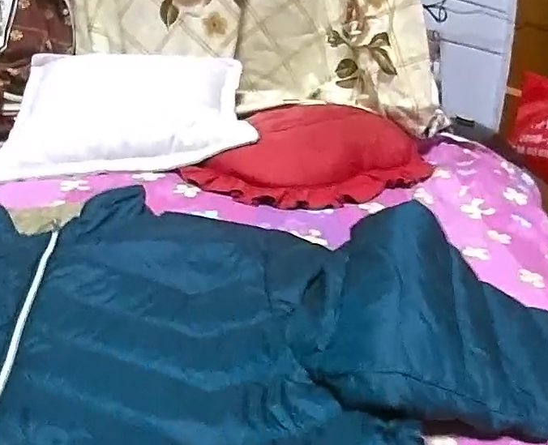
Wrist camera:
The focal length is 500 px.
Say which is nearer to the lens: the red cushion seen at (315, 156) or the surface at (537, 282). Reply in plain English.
Should be the surface at (537, 282).
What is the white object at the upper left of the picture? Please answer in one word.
Pillow
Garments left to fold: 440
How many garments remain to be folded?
440 garments
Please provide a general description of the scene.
A dark teal padded jacket with a pale zip lies on a bed covered by a pink sheet with a flower pattern. Behind it are a white pillow and a red cushion with a ruffled edge. Cream fabric with a floral print hangs in the background.
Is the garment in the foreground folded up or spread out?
Spread out
